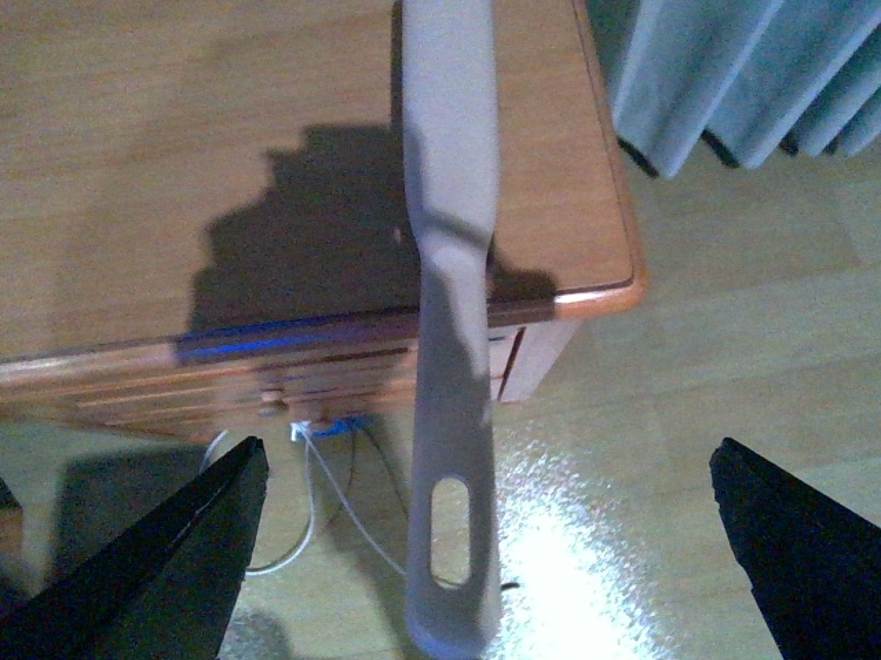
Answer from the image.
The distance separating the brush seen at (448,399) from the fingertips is 71mm.
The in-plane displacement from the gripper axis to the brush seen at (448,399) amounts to 6mm to the left and 33mm down.
